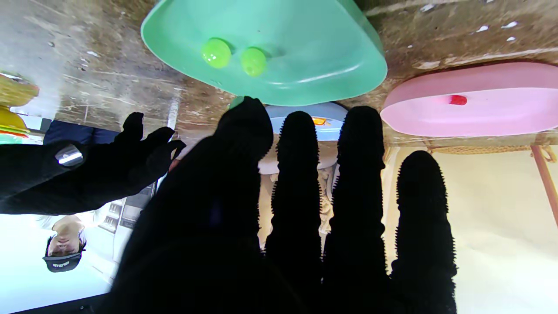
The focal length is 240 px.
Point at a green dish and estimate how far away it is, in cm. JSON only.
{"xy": [305, 56], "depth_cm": 17.6}
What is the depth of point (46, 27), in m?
0.178
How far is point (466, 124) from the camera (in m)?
0.253
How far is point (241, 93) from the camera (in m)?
0.206
